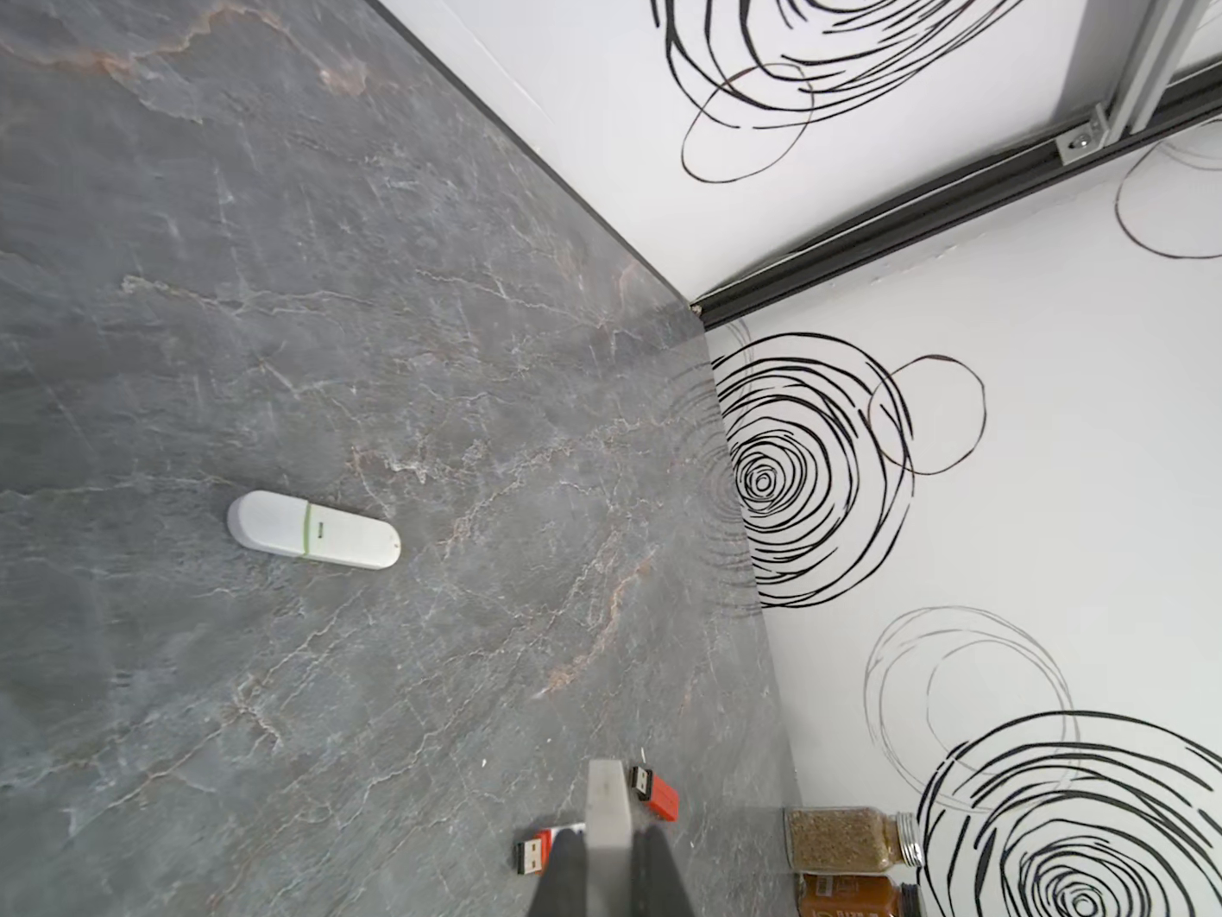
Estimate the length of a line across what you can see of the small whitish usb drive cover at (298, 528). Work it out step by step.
True size ≈ 5.9 cm
Edges: (228, 512), (400, 553)
Size in the image = √((400 - 228)² + (553 - 512)²) = 177 px
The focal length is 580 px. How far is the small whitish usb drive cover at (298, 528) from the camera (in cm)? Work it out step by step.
Distance = focal length · true size / size in the image = 580 · 5.9 / 177 = 19.3 cm
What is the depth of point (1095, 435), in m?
0.568
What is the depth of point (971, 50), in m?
0.478
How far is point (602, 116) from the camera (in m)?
0.444
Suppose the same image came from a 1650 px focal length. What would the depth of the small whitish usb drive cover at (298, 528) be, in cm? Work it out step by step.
Distance = focal length · true size / size in the image = 1650 · 5.9 / 177 = 55.0 cm
